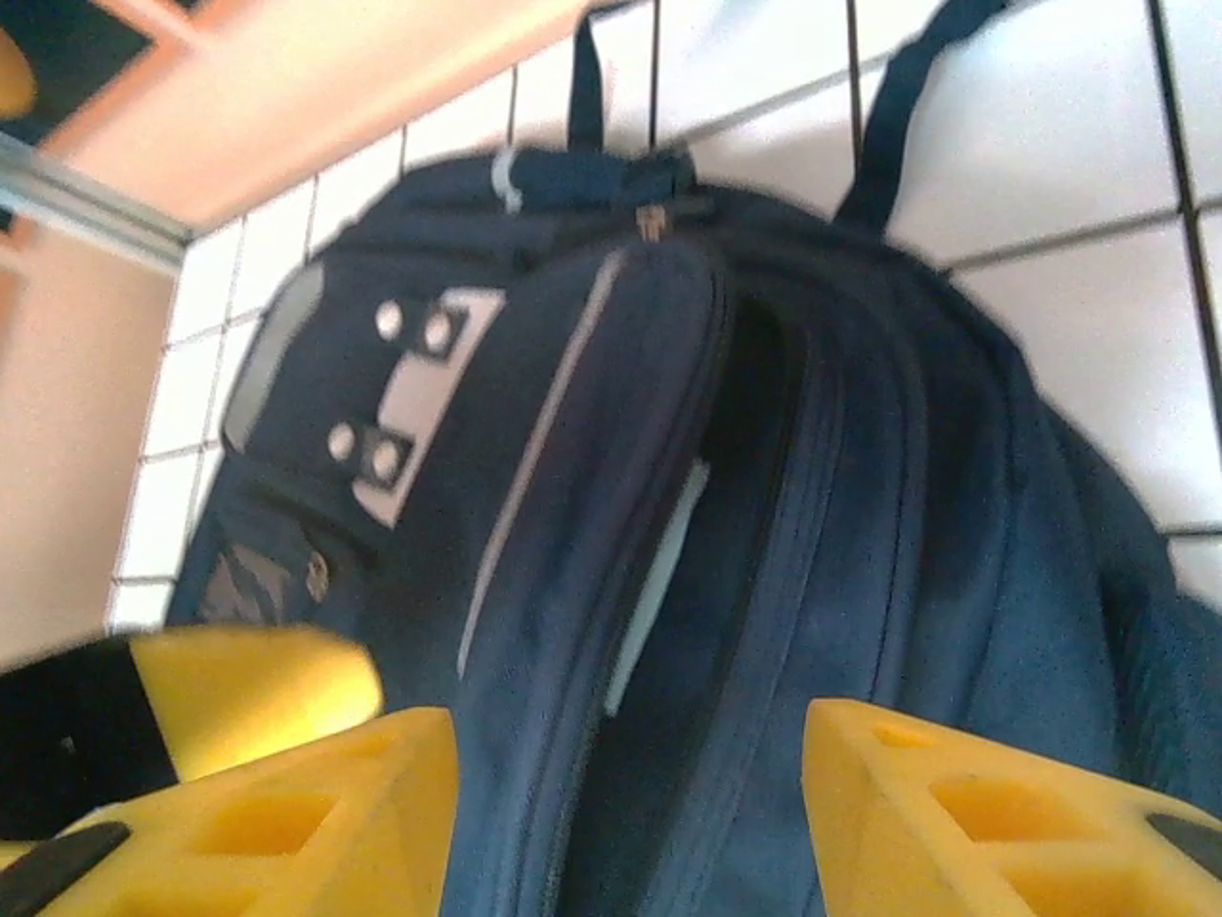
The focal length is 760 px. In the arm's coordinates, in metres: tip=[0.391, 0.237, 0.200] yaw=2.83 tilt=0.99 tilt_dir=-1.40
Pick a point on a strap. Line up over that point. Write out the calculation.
Strap: at (867, 205)
Where the gripper would land: (968, 745)
Gap right in the image ≈ 0.001 m
Gap up in the image ≈ 0.196 m
Image right, in the arm's axes = (cos(yaw), sin(yaw)) = (cos(2.83), sin(2.83)) = (-0.952, 0.307)
Image up, in the arm's axes = (-sin(yaw), cos(yaw)) = (-0.307, -0.952)
Move = gap right × image right + gap up × image up = 0.001 × (-0.952, 0.307) + 0.196 × (-0.307, -0.952) = (-0.061, -0.186) m
New position = tip + move = (0.391, 0.237) + (-0.061, -0.186) = (0.330, 0.051) m
Distance to move = √((-0.061)² + (-0.186)²) = 0.196 m
Lined up already (within 0.02 m)? 0.196 ≥ 0.02, so no
